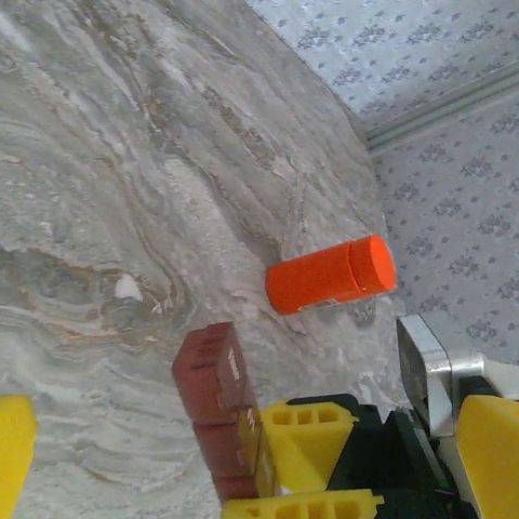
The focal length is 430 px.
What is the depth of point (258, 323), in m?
0.387
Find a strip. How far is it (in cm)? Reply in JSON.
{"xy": [211, 373], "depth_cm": 15.9}
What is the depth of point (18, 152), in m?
0.247
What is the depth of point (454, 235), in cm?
76.9
